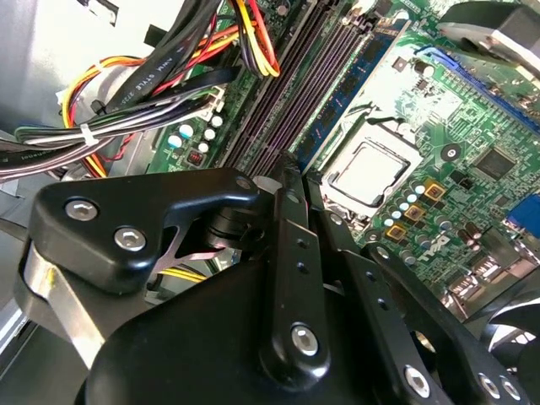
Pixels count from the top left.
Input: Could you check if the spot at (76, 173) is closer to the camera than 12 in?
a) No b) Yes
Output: b) Yes
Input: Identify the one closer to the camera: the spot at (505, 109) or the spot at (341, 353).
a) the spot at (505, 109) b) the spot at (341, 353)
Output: b) the spot at (341, 353)
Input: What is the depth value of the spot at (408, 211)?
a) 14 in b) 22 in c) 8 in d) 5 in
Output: c) 8 in
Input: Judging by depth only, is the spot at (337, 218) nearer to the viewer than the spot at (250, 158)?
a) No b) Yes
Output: b) Yes
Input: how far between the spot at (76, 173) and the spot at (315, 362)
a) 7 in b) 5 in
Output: a) 7 in
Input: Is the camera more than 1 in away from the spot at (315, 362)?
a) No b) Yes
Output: b) Yes
